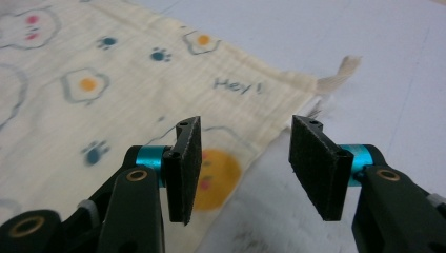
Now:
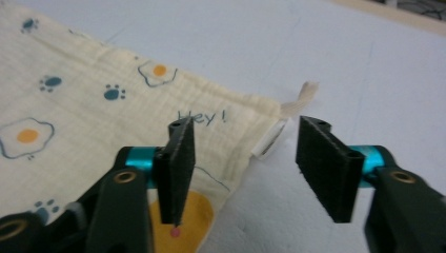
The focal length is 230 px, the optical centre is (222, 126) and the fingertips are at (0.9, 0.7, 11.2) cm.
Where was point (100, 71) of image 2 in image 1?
[150, 36]
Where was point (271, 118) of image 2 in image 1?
[307, 93]
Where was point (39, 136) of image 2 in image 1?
[96, 86]
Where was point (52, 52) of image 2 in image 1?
[108, 17]
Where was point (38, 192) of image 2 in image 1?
[93, 134]
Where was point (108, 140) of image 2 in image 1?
[151, 95]
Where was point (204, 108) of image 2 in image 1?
[241, 78]
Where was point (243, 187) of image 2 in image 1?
[270, 151]
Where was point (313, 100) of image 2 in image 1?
[355, 75]
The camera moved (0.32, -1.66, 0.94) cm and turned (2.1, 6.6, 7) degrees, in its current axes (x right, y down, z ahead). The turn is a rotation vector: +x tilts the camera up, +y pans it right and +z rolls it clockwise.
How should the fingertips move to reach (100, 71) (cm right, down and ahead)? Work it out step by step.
Match in image 1: (150, 36)
Lens distortion: small
Corrected for the turn = (150, 36) rotated by (-2.1, -6.6, -7) degrees = (110, 53)
Disparity in y = 53 - 71 = -18 px
Pixels from centre = 53 - 126 = -73 px
Depth = (focal length * move down - pixels from centre * move ahead) / disparity = (230 * (-1.66) - (-73) * 0.94) / (-18) = (-381.8 - (-68.62)) / (-18) = -313.18 / (-18) = 17.4 cm
Right of the camera: about -9.4 cm
Down from the camera: about -4.2 cm
Offset = (right, down, depth) - fingertips = (-9.4, -4.2, 17.4) - (0.9, 0.7, 11.2) = (-10.3, -4.9, 6.2) cm
Between the fingers? no
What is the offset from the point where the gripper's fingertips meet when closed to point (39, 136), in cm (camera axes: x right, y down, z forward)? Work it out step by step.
Match in image 1: (96, 86)
Lens distortion: small
Corrected for the turn = (96, 86) rotated by (-2.1, -6.6, -7) degrees = (56, 110)
Disparity in y = 110 - 136 = -26 px
Pixels from centre = 110 - 126 = -16 px
Depth = (focal length * move down - pixels from centre * move ahead) / disparity = (230 * (-1.66) - (-16) * 0.94) / (-26) = (-381.8 - (-15.04)) / (-26) = -366.76 / (-26) = 14.1 cm
Right of the camera: about -11.4 cm
Down from the camera: about 0.6 cm
Offset = (right, down, depth) - fingertips = (-11.4, 0.6, 14.1) - (0.9, 0.7, 11.2) = (-12.3, -0.1, 2.9) cm
Between the fingers? no
